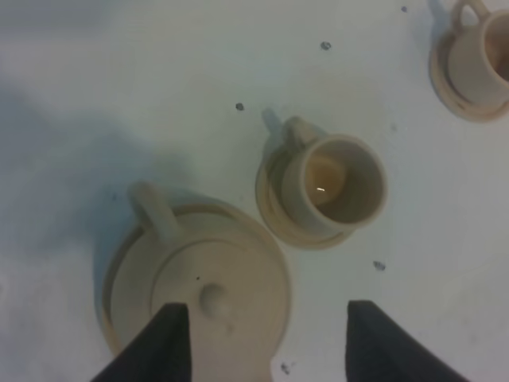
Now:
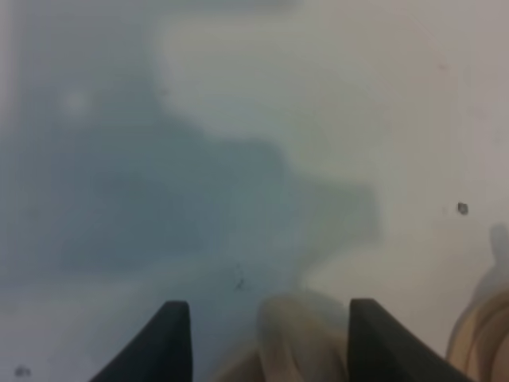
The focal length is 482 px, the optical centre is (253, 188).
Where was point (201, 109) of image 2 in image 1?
[52, 87]
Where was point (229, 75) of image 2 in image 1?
[62, 59]
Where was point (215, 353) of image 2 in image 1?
[117, 232]
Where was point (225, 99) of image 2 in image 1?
[66, 75]
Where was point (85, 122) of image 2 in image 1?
out of view
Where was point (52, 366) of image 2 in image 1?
[17, 271]
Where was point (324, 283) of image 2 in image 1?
[173, 170]
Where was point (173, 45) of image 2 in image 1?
[18, 52]
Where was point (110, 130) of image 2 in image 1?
out of view
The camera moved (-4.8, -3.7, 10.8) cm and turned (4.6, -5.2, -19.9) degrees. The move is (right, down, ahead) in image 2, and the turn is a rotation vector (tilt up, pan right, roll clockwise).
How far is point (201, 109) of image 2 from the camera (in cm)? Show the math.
Match in image 1: (52, 87)
Lens distortion: small
Without the rotation = (52, 87) rotated by (-4.6, 5.2, 19.9) degrees = (141, 77)
Parallax in x = 141 - 201 = -60 px
Pixels from centre = 141 - 253 = -112 px
Depth = (focal length * move right - pixels from centre * move ahead) / parallax = (482 * (-4.8) - (-112) * 10.8) / (-60) = (-2313.6 - (-1209.6)) / (-60) = -1104 / (-60) = 18.4 cm
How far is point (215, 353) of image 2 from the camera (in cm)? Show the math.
Match in image 1: (117, 232)
Lens distortion: small
Without the rotation = (117, 232) rotated by (-4.6, 5.2, 19.9) degrees = (148, 228)
Parallax in y = 228 - 353 = -125 px
Pixels from centre = 228 - 188 = 40 px
Depth = (focal length * move down - pixels from centre * move ahead) / parallax = (482 * (-3.7) - 40 * 10.8) / (-125) = (-1783.4 - 432) / (-125) = -2215.4 / (-125) = 17.7 cm
